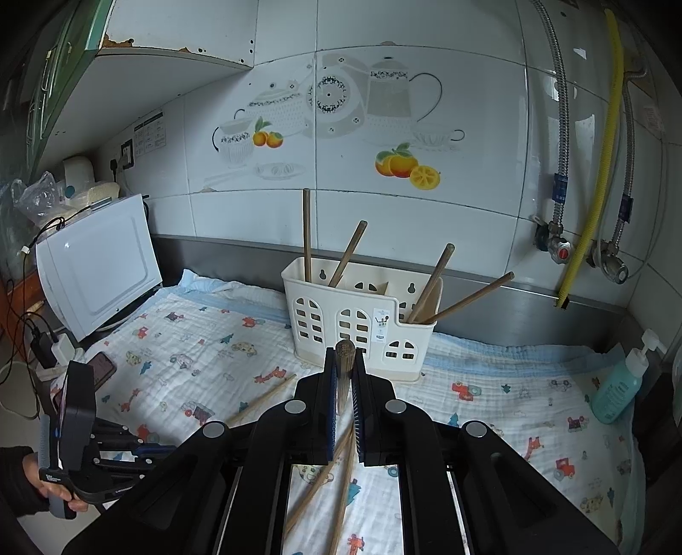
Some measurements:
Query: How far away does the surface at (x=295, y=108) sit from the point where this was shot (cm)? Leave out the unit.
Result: 35.5
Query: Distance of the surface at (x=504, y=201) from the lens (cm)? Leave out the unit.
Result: 32.2
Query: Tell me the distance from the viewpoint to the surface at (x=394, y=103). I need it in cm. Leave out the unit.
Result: 30.8
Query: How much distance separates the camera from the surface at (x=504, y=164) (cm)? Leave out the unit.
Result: 29.6
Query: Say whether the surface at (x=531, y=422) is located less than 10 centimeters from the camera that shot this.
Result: no
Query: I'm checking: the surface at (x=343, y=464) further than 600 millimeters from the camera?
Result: no
